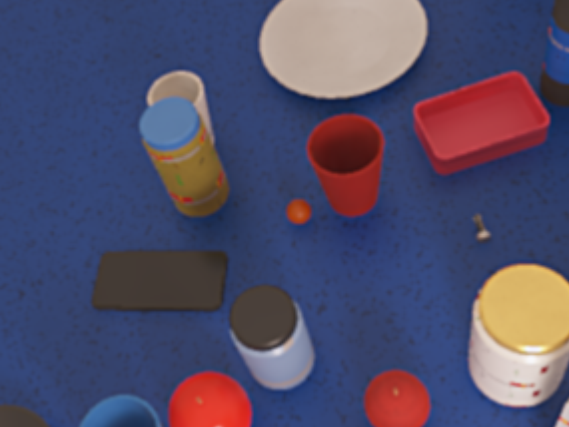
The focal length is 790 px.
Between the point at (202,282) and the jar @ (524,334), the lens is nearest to the jar @ (524,334).
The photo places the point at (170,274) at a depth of 88.6 cm.
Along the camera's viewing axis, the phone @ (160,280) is 88.4 cm out.
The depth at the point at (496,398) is 75.4 cm.
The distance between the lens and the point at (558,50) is 86.7 cm.
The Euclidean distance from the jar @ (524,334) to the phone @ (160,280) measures 40.8 cm.
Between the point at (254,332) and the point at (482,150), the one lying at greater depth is the point at (482,150).
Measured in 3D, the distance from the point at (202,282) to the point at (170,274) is 4.0 cm.
